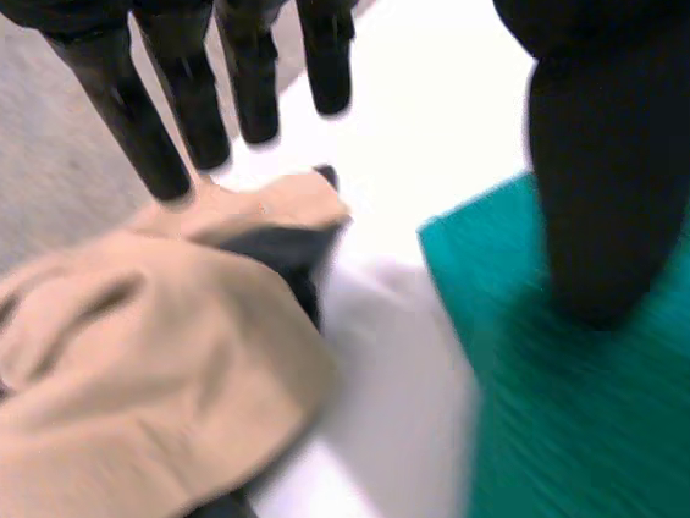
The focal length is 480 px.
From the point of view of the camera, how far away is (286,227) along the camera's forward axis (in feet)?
0.877

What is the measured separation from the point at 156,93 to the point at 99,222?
6.11 inches

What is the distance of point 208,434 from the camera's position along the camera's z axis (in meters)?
0.194

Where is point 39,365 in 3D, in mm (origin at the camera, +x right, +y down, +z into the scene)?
(-144, 51, 221)

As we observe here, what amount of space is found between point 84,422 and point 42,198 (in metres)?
0.381

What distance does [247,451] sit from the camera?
0.191 m

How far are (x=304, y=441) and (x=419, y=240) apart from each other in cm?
11.5

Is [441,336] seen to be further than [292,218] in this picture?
No

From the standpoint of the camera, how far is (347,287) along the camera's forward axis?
26.4cm

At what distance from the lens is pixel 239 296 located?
7.91 inches

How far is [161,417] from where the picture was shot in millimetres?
197

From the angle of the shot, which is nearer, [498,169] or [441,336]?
[441,336]

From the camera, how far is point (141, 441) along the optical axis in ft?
0.630

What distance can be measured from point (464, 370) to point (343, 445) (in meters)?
0.060

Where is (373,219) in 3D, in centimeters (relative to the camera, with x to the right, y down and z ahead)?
(1.7, -2.4, 29.6)

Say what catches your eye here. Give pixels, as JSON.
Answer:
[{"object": "green towel", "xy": [606, 444]}]

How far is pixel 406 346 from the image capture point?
0.220 meters
